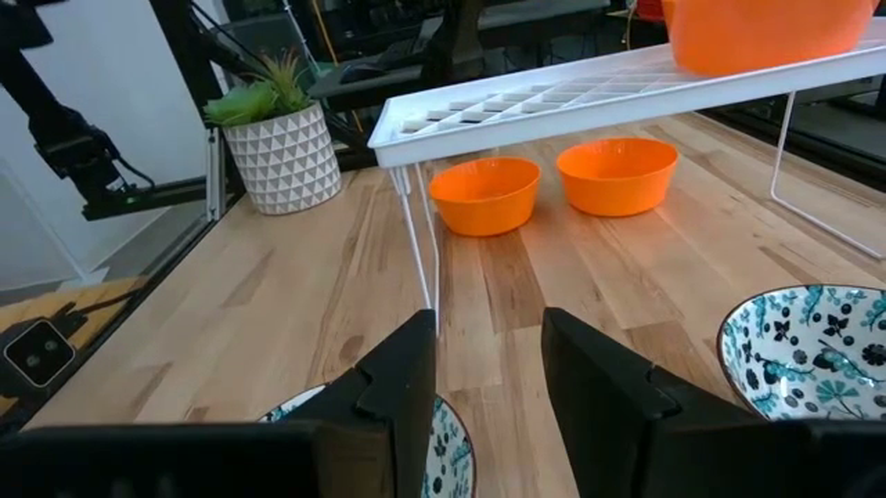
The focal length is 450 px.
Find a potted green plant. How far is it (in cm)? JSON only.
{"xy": [266, 115], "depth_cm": 58.7}
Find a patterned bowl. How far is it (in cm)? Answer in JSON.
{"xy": [800, 340], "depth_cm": 23.4}
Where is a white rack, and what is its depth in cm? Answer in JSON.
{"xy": [634, 76], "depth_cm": 32.1}
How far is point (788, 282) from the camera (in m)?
0.32
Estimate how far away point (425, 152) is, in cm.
25.8
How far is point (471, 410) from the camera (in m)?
0.28
